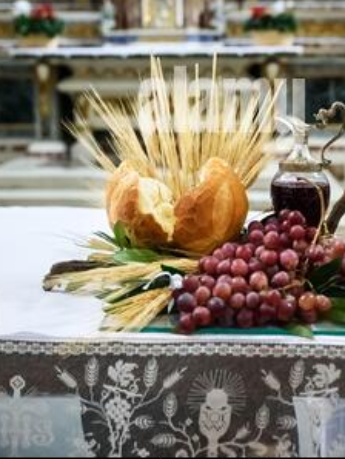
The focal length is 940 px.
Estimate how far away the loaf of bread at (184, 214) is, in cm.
218.9
